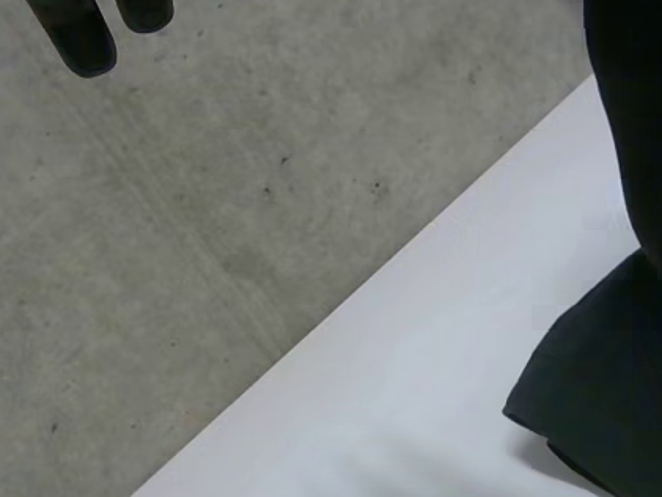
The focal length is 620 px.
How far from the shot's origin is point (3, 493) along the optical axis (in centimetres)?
57.3

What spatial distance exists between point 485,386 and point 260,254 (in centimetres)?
33.7

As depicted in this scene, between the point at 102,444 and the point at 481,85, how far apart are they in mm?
607

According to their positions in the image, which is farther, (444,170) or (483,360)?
(444,170)

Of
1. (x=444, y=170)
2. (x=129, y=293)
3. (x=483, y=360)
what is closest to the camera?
(x=483, y=360)

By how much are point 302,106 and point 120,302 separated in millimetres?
289

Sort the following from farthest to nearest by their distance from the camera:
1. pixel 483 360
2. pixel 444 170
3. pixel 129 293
pixel 444 170, pixel 129 293, pixel 483 360

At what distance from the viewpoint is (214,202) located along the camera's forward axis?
65.2 cm

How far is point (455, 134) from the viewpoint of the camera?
2.537 ft

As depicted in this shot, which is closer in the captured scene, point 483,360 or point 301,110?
point 483,360

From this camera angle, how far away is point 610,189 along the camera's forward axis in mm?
511

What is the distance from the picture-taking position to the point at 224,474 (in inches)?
20.78

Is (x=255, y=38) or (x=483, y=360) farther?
(x=255, y=38)

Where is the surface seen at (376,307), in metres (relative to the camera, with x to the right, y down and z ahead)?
(0.046, 0.059, 0.629)

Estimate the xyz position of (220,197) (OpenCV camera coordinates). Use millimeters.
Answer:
(-117, -55, 655)

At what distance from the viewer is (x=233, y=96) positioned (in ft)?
2.167

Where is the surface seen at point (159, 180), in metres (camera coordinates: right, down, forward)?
(-0.176, -0.071, 0.630)

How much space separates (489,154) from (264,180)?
0.306 m

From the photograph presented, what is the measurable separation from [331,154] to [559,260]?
316 mm

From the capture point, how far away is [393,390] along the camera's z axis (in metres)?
0.463

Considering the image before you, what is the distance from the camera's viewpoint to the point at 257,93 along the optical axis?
0.671 m

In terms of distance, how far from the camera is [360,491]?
0.386 m

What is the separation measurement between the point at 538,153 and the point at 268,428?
0.435m
